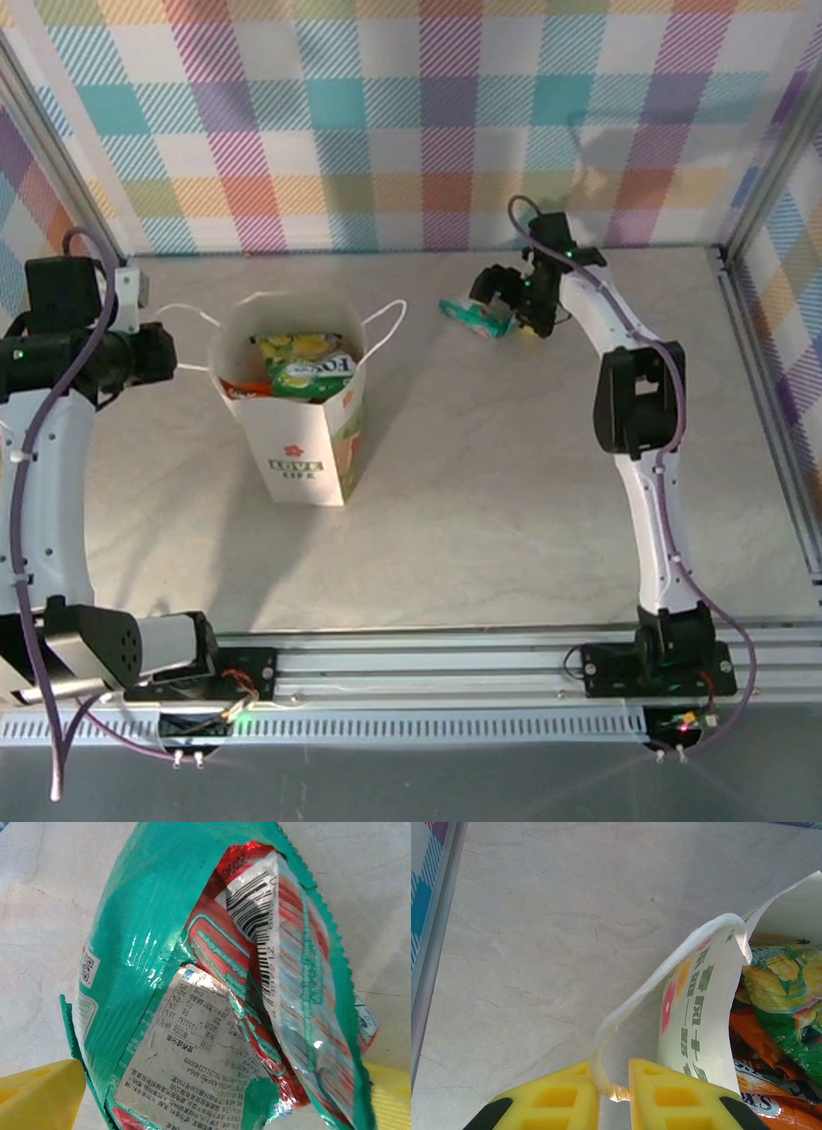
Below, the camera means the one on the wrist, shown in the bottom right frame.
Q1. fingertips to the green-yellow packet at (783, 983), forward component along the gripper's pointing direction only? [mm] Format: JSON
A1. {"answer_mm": 91}

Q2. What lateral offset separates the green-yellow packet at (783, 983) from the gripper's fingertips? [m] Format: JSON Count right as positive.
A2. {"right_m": 0.122}

